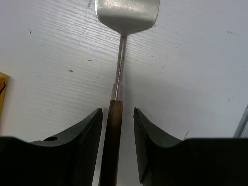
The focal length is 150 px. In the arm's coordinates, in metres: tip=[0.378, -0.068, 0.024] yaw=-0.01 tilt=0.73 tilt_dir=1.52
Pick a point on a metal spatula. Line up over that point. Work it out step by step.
Metal spatula: pixel (120, 74)
Spot straight below the gripper: (117, 112)
Offset right in the picture ≈ 0.004 m
Offset up in the picture ≈ 0.037 m
Picture right, in the arm's axes = (cos(yaw), sin(yaw)) = (cos(-0.01), sin(-0.01)) = (1.000, -0.010)
Picture up, in the arm's axes = (-sin(yaw), cos(yaw)) = (0.010, 1.000)
Move = offset right * picture right + offset up * picture up = 0.004 * (1.000, -0.010) + 0.037 * (0.010, 1.000) = (0.004, 0.037) m
Target = tip + move = (0.378, -0.068) + (0.004, 0.037) = (0.382, -0.031) m
Length of the move = sqrt(0.004^2 + 0.037^2) = 0.037 m
Lined up before moving (within 0.02 m)? 0.037 >= 0.02, so no
